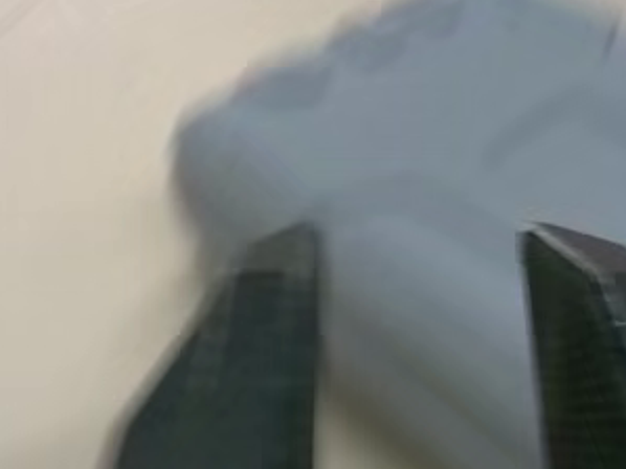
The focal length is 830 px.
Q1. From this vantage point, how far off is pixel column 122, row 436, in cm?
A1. 6.4 cm

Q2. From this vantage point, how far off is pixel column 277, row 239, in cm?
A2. 8.9 cm

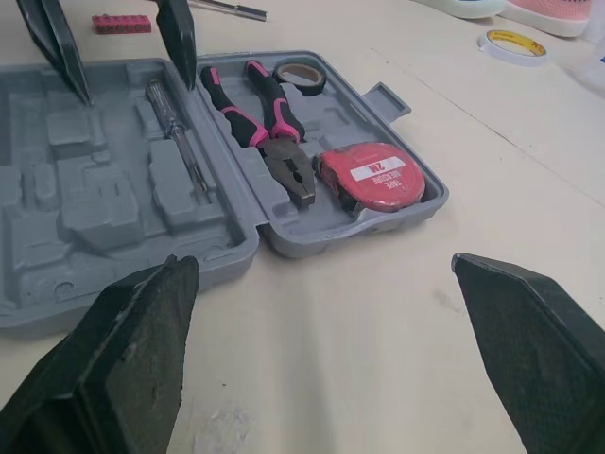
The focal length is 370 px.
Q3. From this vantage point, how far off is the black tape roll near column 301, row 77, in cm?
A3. 32.8 cm

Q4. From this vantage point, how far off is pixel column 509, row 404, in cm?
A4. 7.6 cm

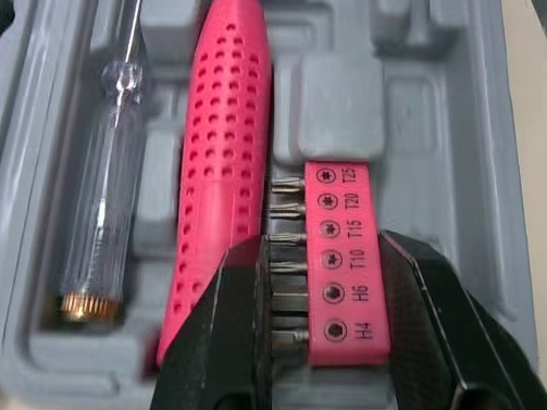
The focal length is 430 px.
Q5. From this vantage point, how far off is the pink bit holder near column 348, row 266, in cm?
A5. 9.0 cm

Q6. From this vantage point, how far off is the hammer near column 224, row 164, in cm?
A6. 10.2 cm

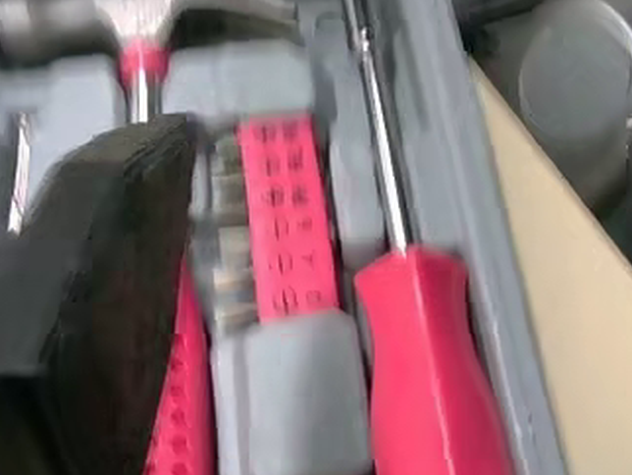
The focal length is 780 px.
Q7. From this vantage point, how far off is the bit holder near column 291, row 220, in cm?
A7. 16.7 cm

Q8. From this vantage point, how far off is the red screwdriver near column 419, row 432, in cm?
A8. 13.9 cm

